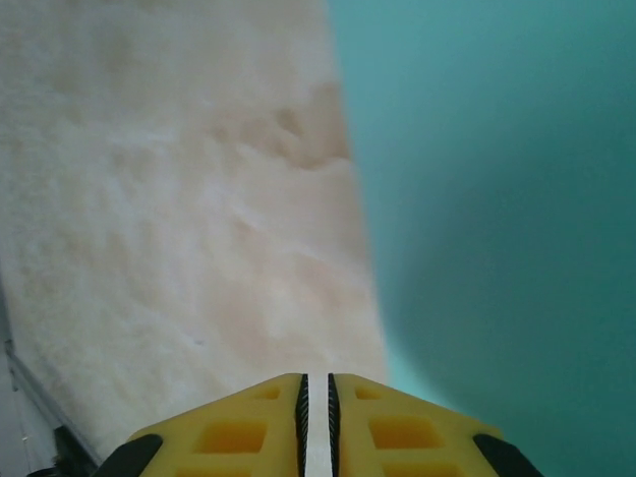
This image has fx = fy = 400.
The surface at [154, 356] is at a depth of 23.7 centimetres.
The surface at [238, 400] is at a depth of 7.6 centimetres.
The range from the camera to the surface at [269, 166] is 14.3 centimetres.
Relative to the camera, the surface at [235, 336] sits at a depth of 17.7 centimetres.
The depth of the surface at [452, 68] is 9.6 centimetres.
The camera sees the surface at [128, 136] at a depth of 20.8 centimetres.
